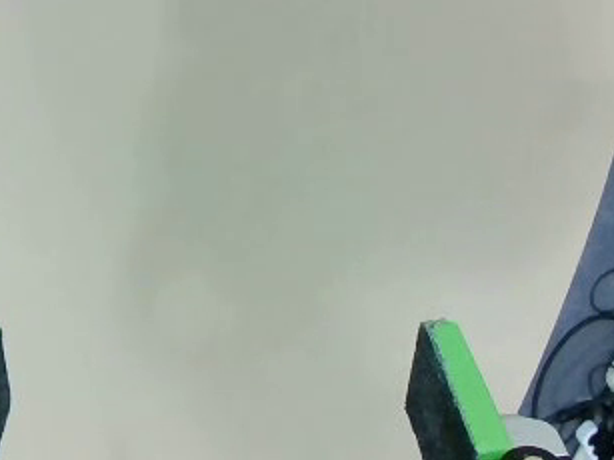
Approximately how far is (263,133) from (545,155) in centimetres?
14.6

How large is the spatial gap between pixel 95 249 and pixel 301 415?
0.137 meters

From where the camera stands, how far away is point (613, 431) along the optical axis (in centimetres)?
159.8

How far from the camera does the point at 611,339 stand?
158.2 cm

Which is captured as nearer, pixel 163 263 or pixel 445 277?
pixel 163 263

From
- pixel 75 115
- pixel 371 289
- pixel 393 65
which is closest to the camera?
pixel 75 115

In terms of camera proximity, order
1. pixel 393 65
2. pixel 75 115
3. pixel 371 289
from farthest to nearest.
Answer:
pixel 371 289, pixel 393 65, pixel 75 115

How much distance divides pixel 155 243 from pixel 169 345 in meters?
0.052

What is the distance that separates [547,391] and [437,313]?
53.32 inches

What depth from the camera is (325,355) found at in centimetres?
35.7

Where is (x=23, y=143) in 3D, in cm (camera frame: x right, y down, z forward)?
(-12.1, -3.6, 29.0)

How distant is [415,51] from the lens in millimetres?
319

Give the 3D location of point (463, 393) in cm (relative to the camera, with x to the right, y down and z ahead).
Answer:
(2.6, 2.7, 11.4)

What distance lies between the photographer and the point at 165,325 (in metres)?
0.332

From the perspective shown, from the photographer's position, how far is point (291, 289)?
34.1 centimetres

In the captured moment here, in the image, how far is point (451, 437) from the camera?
11.4cm

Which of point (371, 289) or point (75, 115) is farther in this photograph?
point (371, 289)

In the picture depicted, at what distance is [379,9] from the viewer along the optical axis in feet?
1.014

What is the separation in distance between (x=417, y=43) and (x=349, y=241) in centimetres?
9.7

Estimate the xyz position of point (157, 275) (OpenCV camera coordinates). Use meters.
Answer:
(-0.068, 0.021, 0.323)

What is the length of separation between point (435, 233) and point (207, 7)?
15.3 cm

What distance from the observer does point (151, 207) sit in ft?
1.026

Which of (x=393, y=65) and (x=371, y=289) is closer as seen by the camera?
(x=393, y=65)
